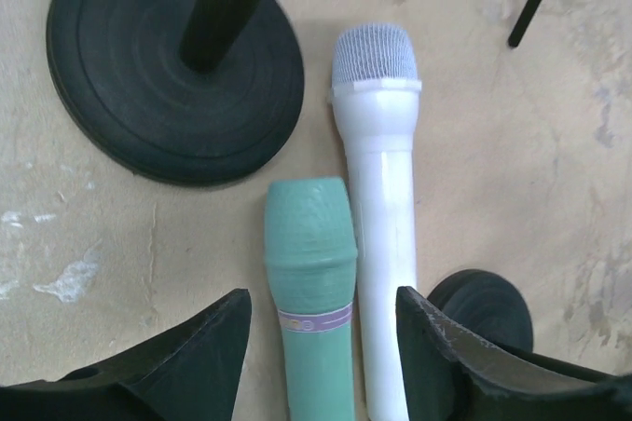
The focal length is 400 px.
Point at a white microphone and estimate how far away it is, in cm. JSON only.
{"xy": [376, 84], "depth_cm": 18.6}
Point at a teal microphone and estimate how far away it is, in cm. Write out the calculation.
Pixel: (310, 241)
Opposite edges: (278, 312), (351, 312)
Size in the image = 351 - 278 = 73 px
Physical size ≈ 3.5 cm
Distance = focal length × physical size / size in the image = 400 × 3.5 / 73 = 19.2 cm
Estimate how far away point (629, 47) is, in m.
0.392
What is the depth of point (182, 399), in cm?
8.1
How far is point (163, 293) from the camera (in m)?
0.184
